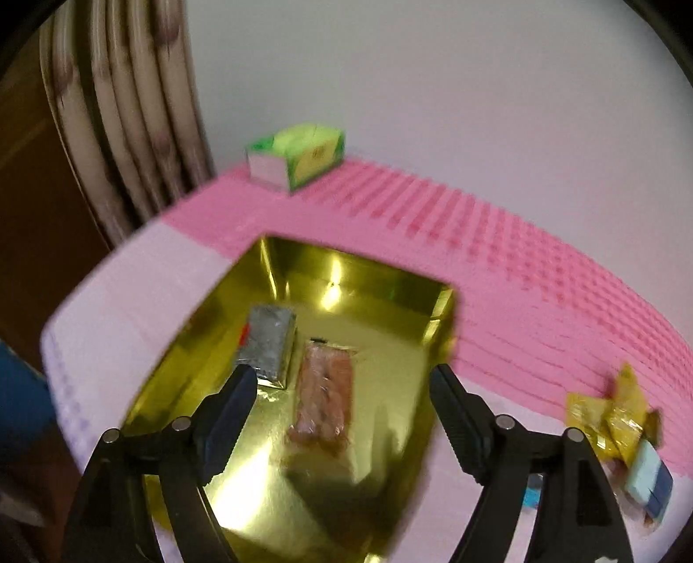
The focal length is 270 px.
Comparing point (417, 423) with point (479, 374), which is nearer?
point (417, 423)

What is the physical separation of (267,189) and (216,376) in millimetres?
286

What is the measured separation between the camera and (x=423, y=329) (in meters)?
0.221

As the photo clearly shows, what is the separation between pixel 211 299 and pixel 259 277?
2.30 inches

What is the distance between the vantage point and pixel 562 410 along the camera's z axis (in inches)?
6.44

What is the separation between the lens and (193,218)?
0.336 metres

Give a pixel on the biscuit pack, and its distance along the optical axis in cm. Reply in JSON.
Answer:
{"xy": [325, 391], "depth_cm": 16.6}

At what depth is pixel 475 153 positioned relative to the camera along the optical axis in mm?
338

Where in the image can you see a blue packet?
(648, 481)

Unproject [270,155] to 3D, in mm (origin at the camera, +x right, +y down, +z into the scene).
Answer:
(-106, -178, 339)

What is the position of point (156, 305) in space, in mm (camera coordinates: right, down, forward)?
(-201, 23, 235)

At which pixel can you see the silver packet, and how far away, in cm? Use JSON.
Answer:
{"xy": [267, 344], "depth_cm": 18.1}

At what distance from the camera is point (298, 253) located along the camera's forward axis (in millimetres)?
232

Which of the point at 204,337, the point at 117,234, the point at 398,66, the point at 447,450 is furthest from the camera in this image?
the point at 117,234

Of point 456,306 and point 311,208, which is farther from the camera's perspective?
point 311,208

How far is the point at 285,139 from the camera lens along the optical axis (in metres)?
0.362

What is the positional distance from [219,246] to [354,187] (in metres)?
0.206

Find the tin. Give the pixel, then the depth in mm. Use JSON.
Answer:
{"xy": [358, 270], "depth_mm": 220}

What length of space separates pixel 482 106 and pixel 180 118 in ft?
2.470

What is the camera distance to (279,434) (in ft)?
0.538

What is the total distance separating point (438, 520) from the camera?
120mm
